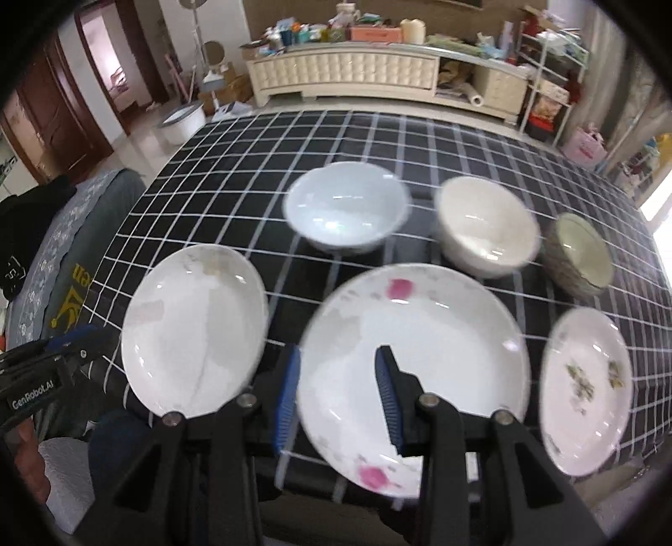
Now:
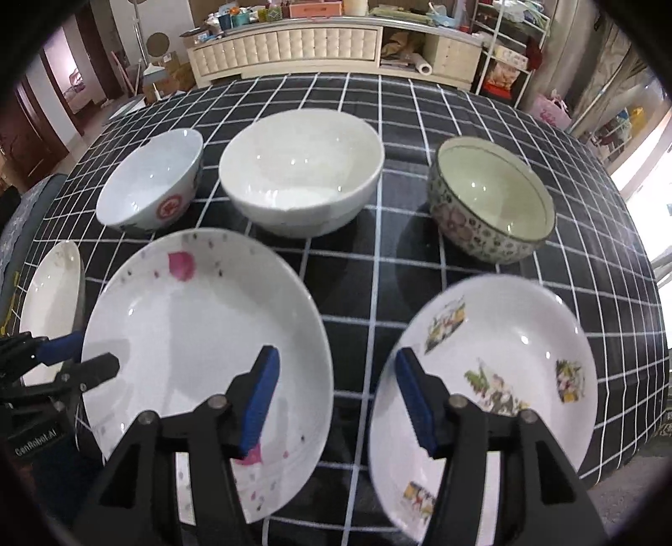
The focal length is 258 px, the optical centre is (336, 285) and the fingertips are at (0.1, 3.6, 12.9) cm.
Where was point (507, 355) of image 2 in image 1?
[585, 356]
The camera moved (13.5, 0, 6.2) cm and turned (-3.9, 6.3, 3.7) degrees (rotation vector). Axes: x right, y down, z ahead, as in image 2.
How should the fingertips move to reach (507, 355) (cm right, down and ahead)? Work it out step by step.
Same point in image 1: (585, 356)
Lens distortion: too large to triangulate
Depth ≈ 13.7 cm
Right of the camera ≈ 11.2 cm
Down from the camera ≈ 4.6 cm
From the fingertips = (right, down, depth) - fingertips = (11.2, 4.6, 13.7) - (0.1, 3.6, 12.9) = (11.1, 1.0, 0.8) cm
Would the fingertips close on that exact spot? no
